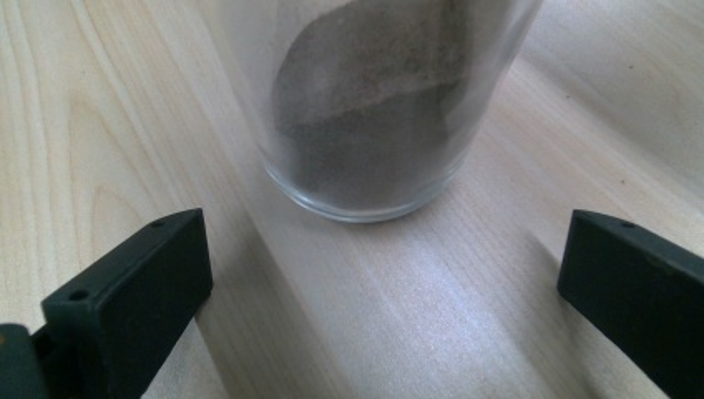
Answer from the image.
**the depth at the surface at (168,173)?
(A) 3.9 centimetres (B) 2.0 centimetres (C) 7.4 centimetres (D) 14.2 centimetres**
(D) 14.2 centimetres

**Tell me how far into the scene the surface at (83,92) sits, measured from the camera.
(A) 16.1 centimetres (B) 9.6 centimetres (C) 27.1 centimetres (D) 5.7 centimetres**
(A) 16.1 centimetres

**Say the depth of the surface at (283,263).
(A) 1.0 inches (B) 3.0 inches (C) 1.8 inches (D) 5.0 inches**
(D) 5.0 inches

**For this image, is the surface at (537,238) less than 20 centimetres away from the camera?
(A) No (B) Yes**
(B) Yes

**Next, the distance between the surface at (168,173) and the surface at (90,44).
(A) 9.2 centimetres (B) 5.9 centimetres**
(A) 9.2 centimetres

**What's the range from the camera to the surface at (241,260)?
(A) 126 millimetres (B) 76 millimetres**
(A) 126 millimetres

